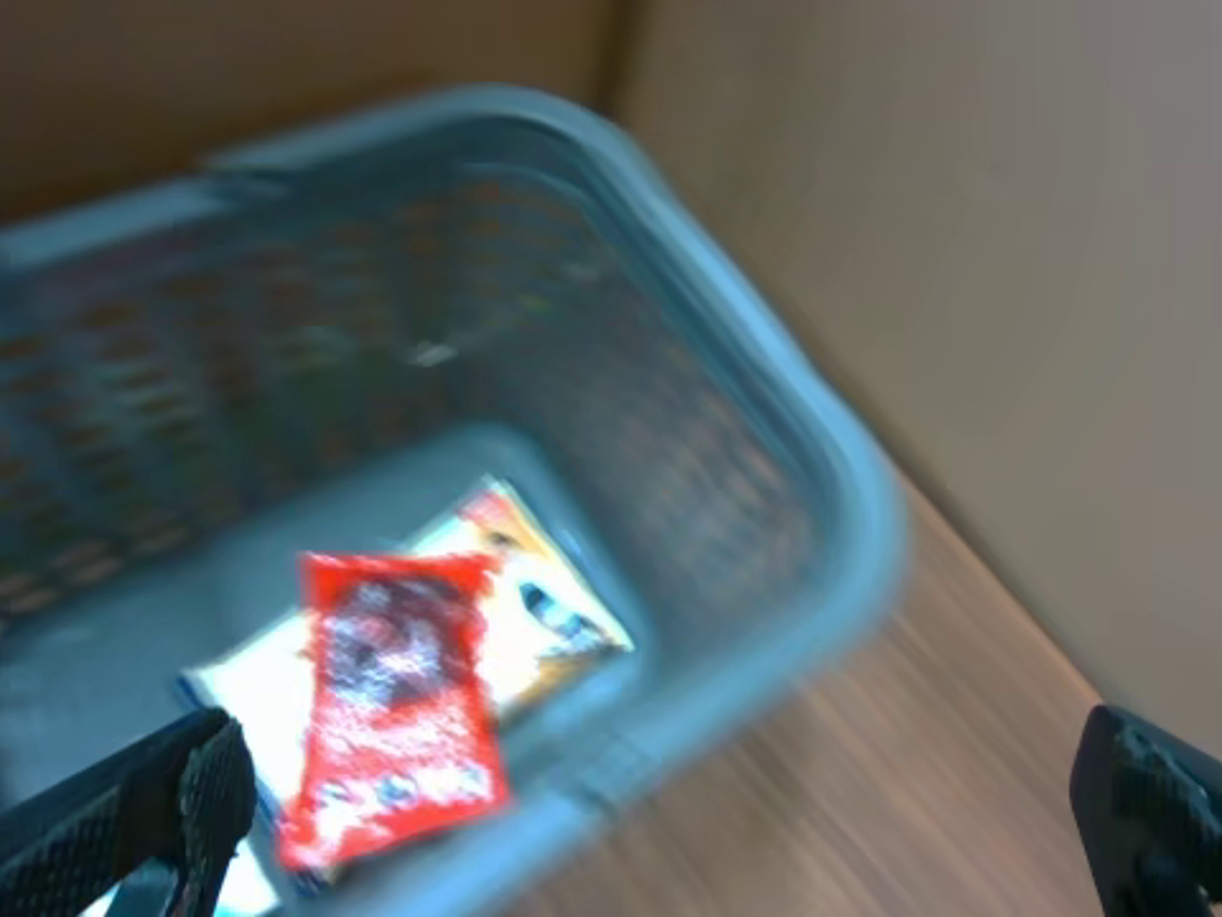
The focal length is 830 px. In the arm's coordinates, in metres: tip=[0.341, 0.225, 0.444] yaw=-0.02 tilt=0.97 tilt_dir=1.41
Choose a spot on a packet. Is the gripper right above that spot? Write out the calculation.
Packet: at (403, 778)
Going straight down, the gripper lands at: (530, 851)
Error right in the picture ≈ -0.055 m
Error up in the picture ≈ 0.044 m
Picture right, in the arm's axes = (cos(yaw), sin(yaw)) = (cos(-0.02), sin(-0.02)) = (1.000, -0.020)
Picture up, in the arm's axes = (-sin(yaw), cos(yaw)) = (0.020, 1.000)
Move = error right × picture right + error up × picture up = -0.055 × (1.000, -0.020) + 0.044 × (0.020, 1.000) = (-0.054, 0.045) m
Target = tip + move = (0.341, 0.225) + (-0.054, 0.045) = (0.287, 0.270) m
Distance to move = √((-0.054)² + 0.045²) = 0.070 m
Lined up (within 0.02 m)? 0.070 ≥ 0.02, so no
